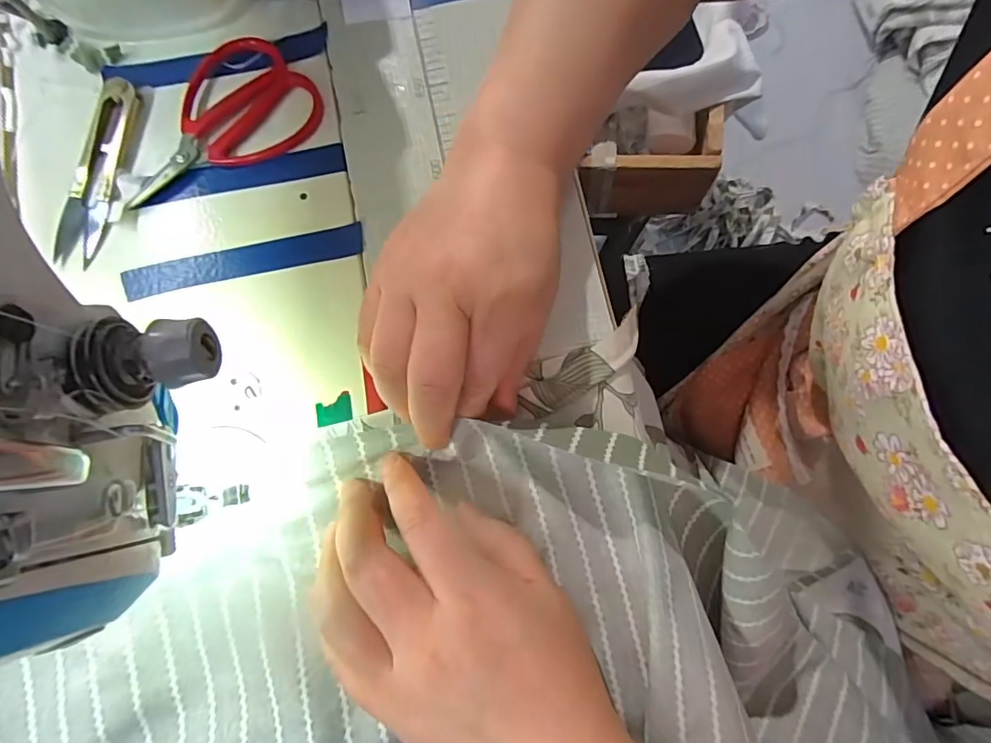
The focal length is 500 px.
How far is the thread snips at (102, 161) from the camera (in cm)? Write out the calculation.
Edges: (123, 79), (63, 266)
Actual span: about 10.4 cm
Span in the image = sqrt((123 - 63)^2 + (266 - 79)^2) = 196 px
Depth = focal length * actual span / span in the image = 500 * 10.4 / 196 = 26.5 cm
